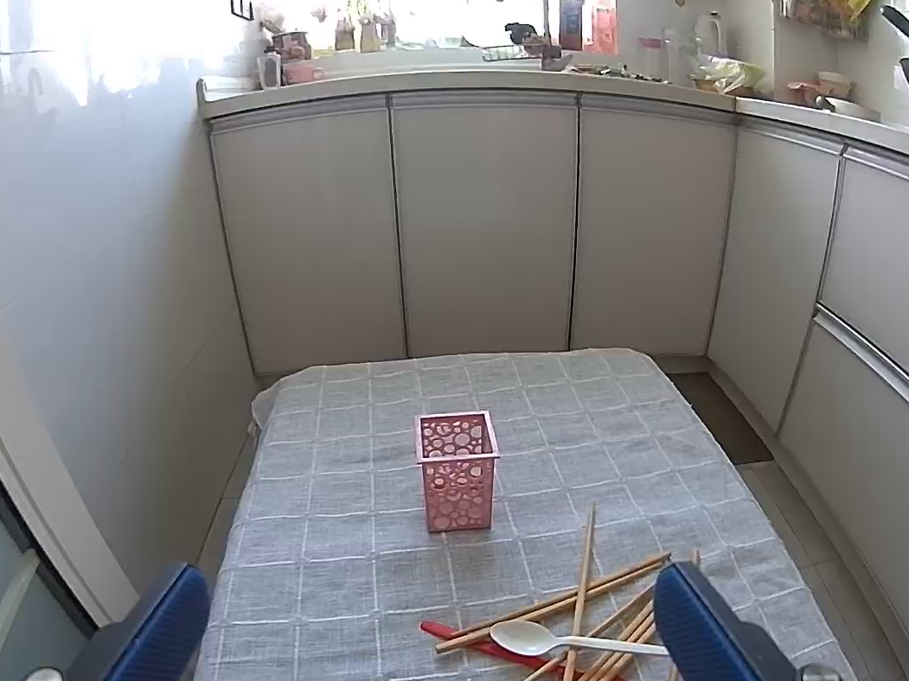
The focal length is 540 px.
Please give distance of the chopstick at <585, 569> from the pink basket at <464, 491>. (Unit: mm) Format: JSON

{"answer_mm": 135}

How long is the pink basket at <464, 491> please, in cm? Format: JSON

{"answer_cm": 11.6}

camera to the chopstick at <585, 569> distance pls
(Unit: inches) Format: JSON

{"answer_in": 18.1}

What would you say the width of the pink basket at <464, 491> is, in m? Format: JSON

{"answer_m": 0.066}

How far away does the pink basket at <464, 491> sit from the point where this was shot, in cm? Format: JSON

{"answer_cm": 50.0}

